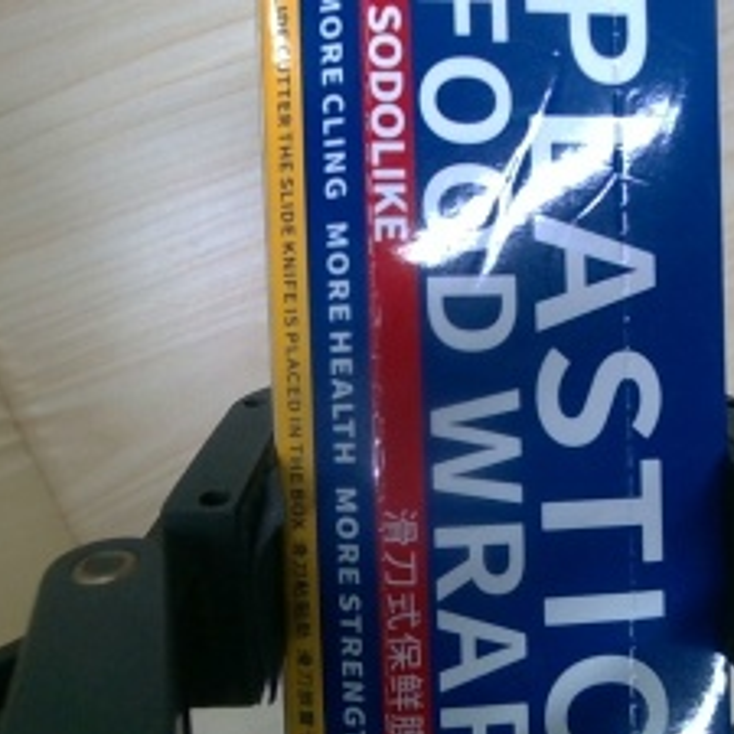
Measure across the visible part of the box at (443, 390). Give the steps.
True size ≈ 5.3 cm
Edges: (275, 394), (722, 385)
Size in pixels = √((722 - 275)² + (394 - 385)²) = 447 px
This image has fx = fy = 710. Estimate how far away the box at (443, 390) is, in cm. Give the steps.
Depth = focal length × true size / size in pixels = 710 × 5.3 / 447 = 8.4 cm
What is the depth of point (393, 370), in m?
0.081
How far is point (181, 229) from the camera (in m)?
0.268
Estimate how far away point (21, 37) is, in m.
0.251
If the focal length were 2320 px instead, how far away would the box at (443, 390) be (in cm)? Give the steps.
Depth = focal length × true size / size in pixels = 2320 × 5.3 / 447 = 27.5 cm
